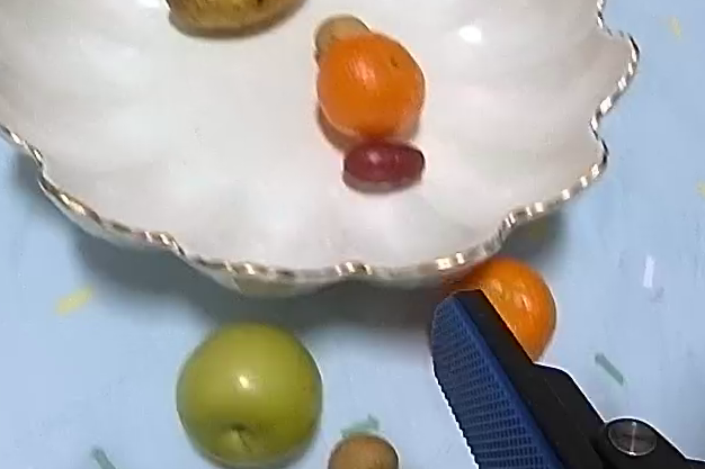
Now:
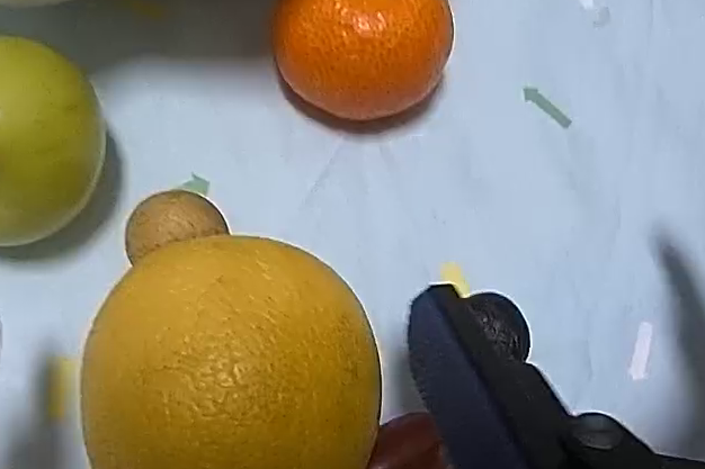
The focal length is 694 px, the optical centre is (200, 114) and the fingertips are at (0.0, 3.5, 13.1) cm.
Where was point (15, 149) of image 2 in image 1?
[271, 413]
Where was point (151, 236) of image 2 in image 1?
out of view
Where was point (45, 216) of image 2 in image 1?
[279, 452]
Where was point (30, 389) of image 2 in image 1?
out of view
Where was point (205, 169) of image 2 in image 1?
[376, 411]
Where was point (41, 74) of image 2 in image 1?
[289, 363]
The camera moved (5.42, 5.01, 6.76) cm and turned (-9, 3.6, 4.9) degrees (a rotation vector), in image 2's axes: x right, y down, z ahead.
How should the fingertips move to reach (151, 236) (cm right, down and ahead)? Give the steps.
In image 1: out of view, so can't triangulate
Depth by eye: about 14.5 cm
Right of the camera = (x - centre x) * depth / focal length = (151 - 200) * 14.5 / 694 = -1.0 cm
Down from the camera = (y - centre y) * depth / focal length = (236 - 114) * 14.5 / 694 = 2.5 cm
Offset = (right, down, depth) - fingertips = (-1.0, 2.5, 14.5) - (0.0, 3.5, 13.1) = (-1.0, -1.0, 1.4) cm
Is that point where the fingertips would close? no
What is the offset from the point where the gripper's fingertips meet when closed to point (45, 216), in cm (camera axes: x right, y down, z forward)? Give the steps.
In image 1: (279, 452)
Lens distortion: too large to triangulate
Depth by eye: about 14.6 cm
Right of the camera = (x - centre x) * depth / focal length = (45 - 200) * 14.6 / 694 = -3.3 cm
Down from the camera = (y - centre y) * depth / focal length = (216 - 114) * 14.6 / 694 = 2.1 cm
Offset = (right, down, depth) - fingertips = (-3.3, 2.1, 14.6) - (0.0, 3.5, 13.1) = (-3.3, -1.4, 1.5) cm
Is that point where the fingertips would close? no
